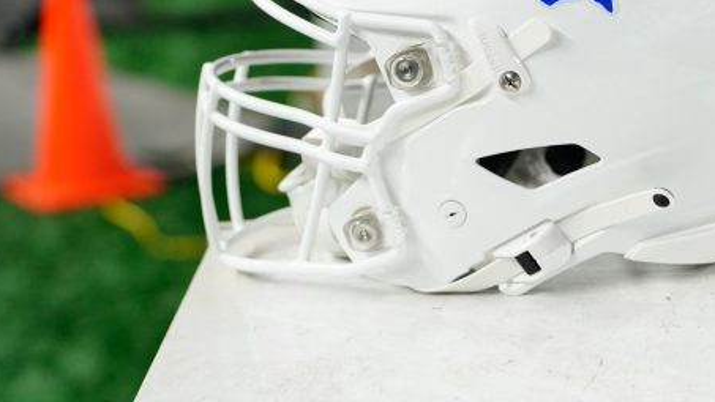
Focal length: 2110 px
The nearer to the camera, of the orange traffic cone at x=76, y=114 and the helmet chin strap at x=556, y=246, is the helmet chin strap.
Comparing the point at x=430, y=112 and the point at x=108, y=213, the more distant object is the point at x=108, y=213.
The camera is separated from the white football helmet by 112 centimetres.
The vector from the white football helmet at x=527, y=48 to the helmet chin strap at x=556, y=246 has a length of 12 centimetres.
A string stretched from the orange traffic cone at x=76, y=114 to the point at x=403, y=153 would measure 112 centimetres.
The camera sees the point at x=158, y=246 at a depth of 204 centimetres.
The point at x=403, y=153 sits 115 centimetres from the camera.
